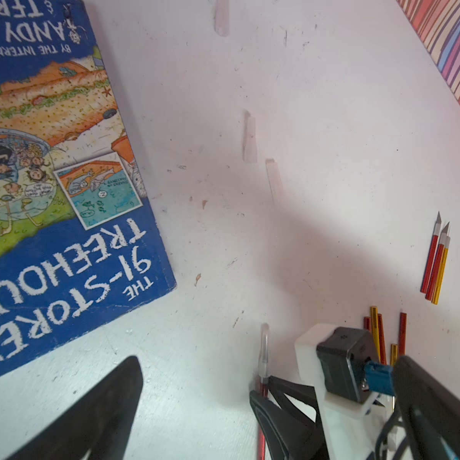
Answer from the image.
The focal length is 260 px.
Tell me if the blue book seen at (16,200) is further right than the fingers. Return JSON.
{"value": false}

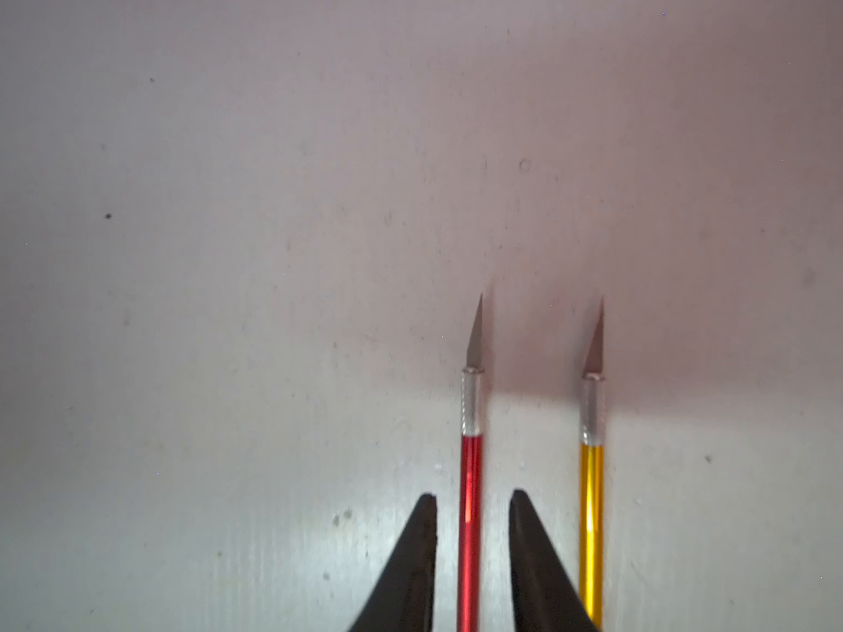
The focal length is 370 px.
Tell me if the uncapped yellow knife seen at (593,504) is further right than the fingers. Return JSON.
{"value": true}

